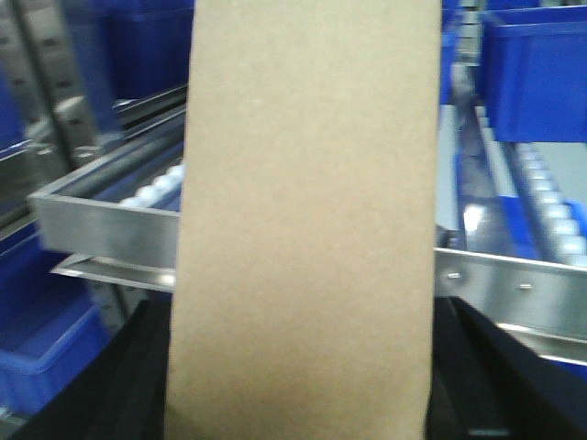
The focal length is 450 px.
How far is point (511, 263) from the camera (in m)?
0.39
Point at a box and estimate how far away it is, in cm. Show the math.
Pixel: (303, 211)
Edges: (180, 216), (433, 223)
Span in pixels = sqrt((433 - 180)^2 + (223 - 216)^2) = 253 px
True span ≈ 4.8 cm
Distance from the camera = focal length * true span / span in pixels = 450 * 4.8 / 253 = 8.5 cm
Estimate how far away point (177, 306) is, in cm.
8.8
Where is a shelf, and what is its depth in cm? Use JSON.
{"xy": [514, 283], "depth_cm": 39.1}
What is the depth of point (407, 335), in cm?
8.6
